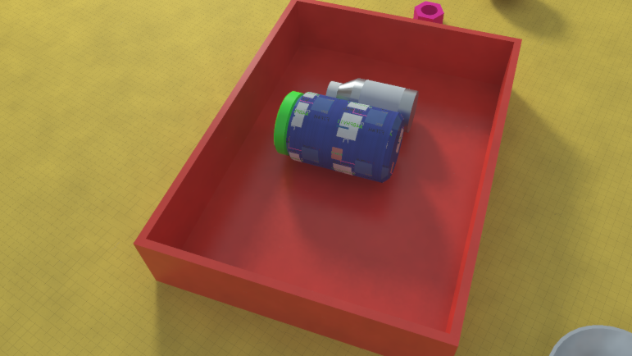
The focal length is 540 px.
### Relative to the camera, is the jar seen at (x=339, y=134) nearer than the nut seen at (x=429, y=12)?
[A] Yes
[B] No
[A]

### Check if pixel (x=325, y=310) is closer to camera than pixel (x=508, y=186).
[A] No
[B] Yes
[B]

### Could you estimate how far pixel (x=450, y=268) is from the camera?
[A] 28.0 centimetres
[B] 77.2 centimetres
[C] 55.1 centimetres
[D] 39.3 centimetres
[C]

